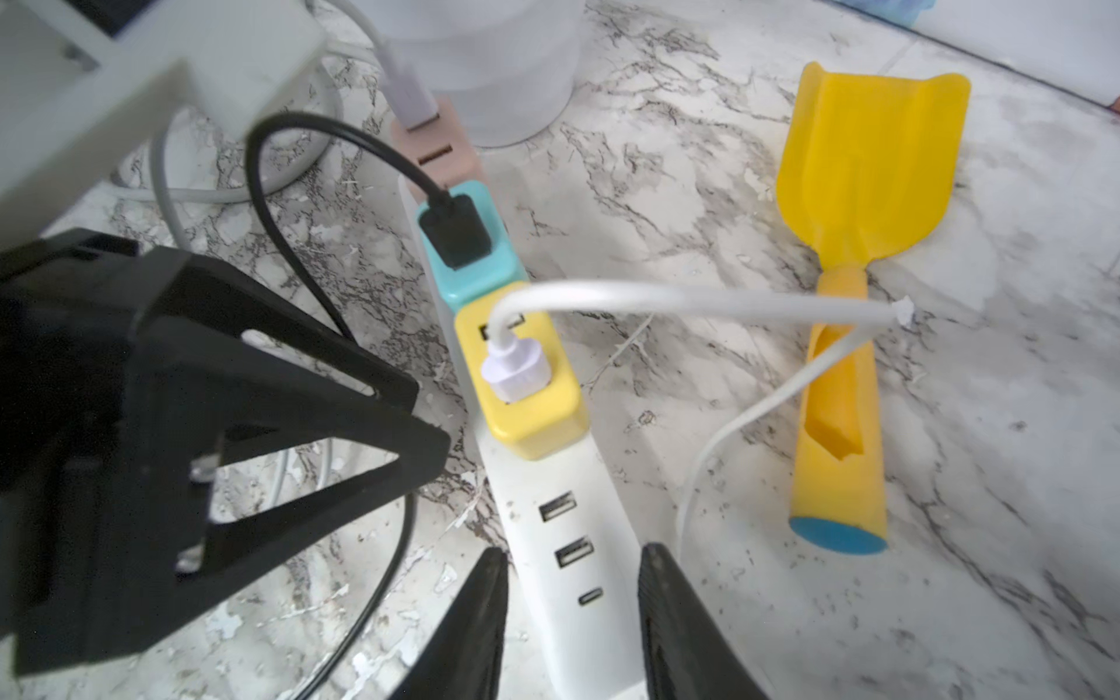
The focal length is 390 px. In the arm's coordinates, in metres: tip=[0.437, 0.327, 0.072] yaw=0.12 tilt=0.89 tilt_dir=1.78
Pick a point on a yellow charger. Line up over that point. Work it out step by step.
Yellow charger: at (533, 417)
Spot straight below the gripper: (577, 562)
Error right in the image ≈ -0.007 m
Error up in the image ≈ 0.032 m
Image right, in the arm's axes = (cos(yaw), sin(yaw)) = (cos(0.12), sin(0.12)) = (0.993, 0.120)
Image up, in the arm's axes = (-sin(yaw), cos(yaw)) = (-0.120, 0.993)
Move = error right · image right + error up · image up = -0.007 · (0.993, 0.120) + 0.032 · (-0.120, 0.993) = (-0.011, 0.031) m
New position = tip + move = (0.437, 0.327) + (-0.011, 0.031) = (0.426, 0.358) m
Length of the move = √((-0.011)² + 0.031²) = 0.033 m
Already lined up (within 0.02 m)? 0.033 ≥ 0.02, so no
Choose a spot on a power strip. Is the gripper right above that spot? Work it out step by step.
Power strip: at (599, 503)
Spot straight below the gripper: (577, 562)
Error right in the image ≈ 0.007 m
Error up in the image ≈ 0.016 m
Image right, in the arm's axes = (cos(yaw), sin(yaw)) = (cos(0.12), sin(0.12)) = (0.993, 0.120)
Image up, in the arm's axes = (-sin(yaw), cos(yaw)) = (-0.120, 0.993)
Move = error right · image right + error up · image up = 0.007 · (0.993, 0.120) + 0.016 · (-0.120, 0.993) = (0.005, 0.017) m
New position = tip + move = (0.437, 0.327) + (0.005, 0.017) = (0.442, 0.344) m
Length of the move = √(0.005² + 0.017²) = 0.018 m
Lined up (within 0.02 m)? 0.018 < 0.02, so yes
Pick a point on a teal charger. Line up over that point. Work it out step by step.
Teal charger: at (448, 285)
Spot straight below the gripper: (577, 562)
Error right in the image ≈ -0.034 m
Error up in the image ≈ 0.070 m
Image right, in the arm's axes = (cos(yaw), sin(yaw)) = (cos(0.12), sin(0.12)) = (0.993, 0.120)
Image up, in the arm's axes = (-sin(yaw), cos(yaw)) = (-0.120, 0.993)
Move = error right · image right + error up · image up = -0.034 · (0.993, 0.120) + 0.070 · (-0.120, 0.993) = (-0.042, 0.065) m
New position = tip + move = (0.437, 0.327) + (-0.042, 0.065) = (0.395, 0.392) m
Length of the move = √((-0.042)² + 0.065²) = 0.077 m
Already lined up (within 0.02 m)? 0.077 ≥ 0.02, so no
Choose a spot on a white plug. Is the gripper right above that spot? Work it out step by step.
White plug: at (515, 369)
Spot straight below the gripper: (577, 562)
Error right in the image ≈ -0.009 m
Error up in the image ≈ 0.037 m
Image right, in the arm's axes = (cos(yaw), sin(yaw)) = (cos(0.12), sin(0.12)) = (0.993, 0.120)
Image up, in the arm's axes = (-sin(yaw), cos(yaw)) = (-0.120, 0.993)
Move = error right · image right + error up · image up = -0.009 · (0.993, 0.120) + 0.037 · (-0.120, 0.993) = (-0.013, 0.036) m
New position = tip + move = (0.437, 0.327) + (-0.013, 0.036) = (0.424, 0.363) m
Length of the move = √((-0.013)² + 0.036²) = 0.038 m
Lined up (within 0.02 m)? 0.038 ≥ 0.02, so no
